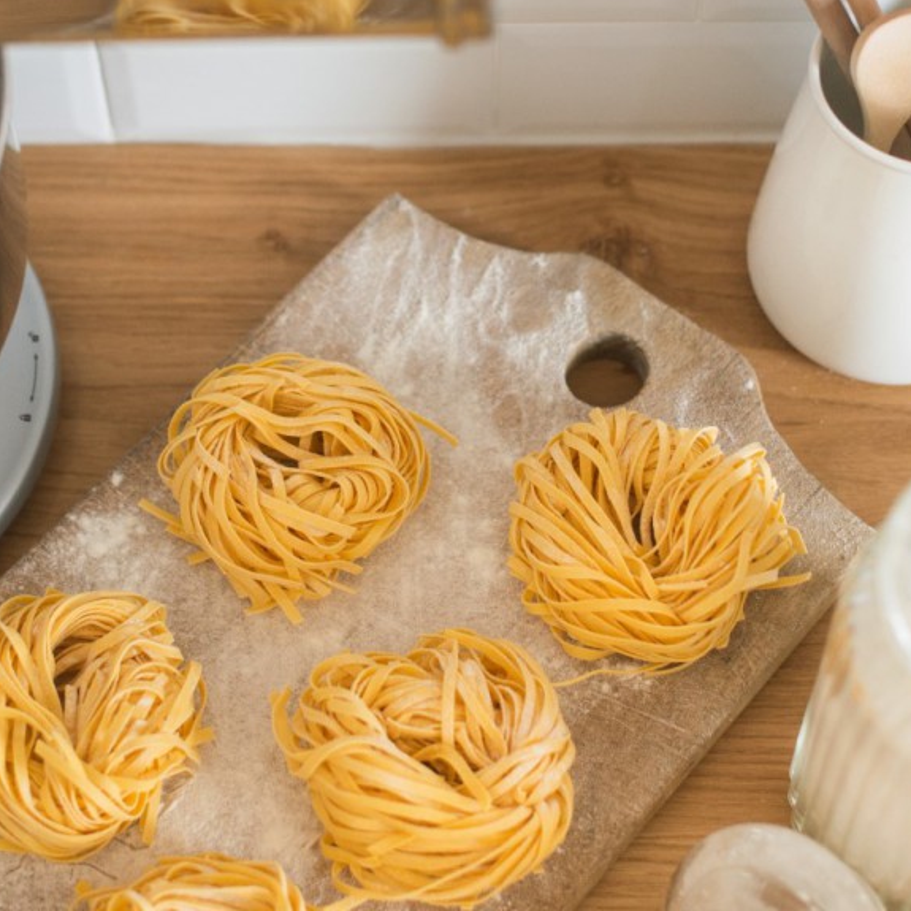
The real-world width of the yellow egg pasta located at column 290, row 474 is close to 0.097 meters.
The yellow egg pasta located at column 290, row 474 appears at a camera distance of 1.044 meters.
